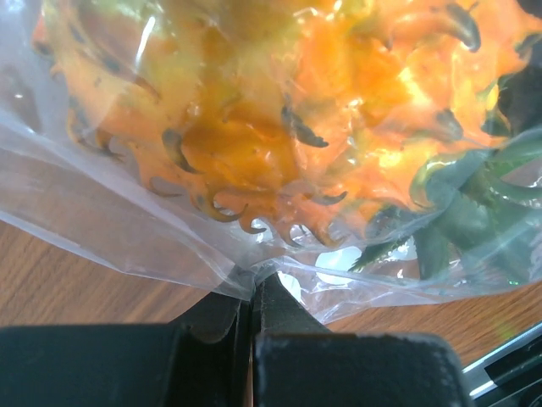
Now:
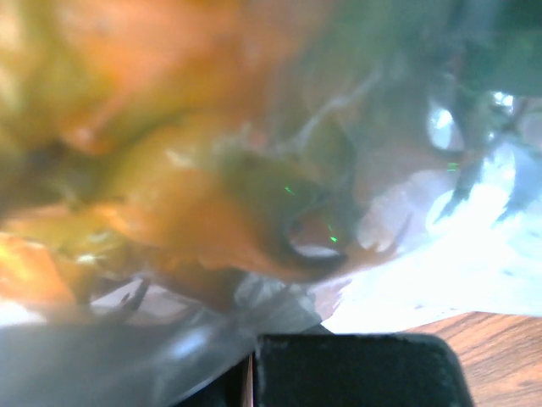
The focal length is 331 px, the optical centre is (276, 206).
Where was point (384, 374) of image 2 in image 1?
on the gripper
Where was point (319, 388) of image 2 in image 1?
on the gripper
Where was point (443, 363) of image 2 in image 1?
on the gripper
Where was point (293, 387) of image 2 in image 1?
on the gripper
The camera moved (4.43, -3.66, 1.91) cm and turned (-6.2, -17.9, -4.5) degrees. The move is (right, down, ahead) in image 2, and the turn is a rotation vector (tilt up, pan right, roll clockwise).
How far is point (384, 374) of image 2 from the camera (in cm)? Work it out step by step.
Same point in image 1: it moves with the camera, so can't triangulate
Depth ~ 3.1 cm
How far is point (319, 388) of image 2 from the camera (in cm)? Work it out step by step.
Same point in image 1: it moves with the camera, so can't triangulate
Depth ~ 3.0 cm
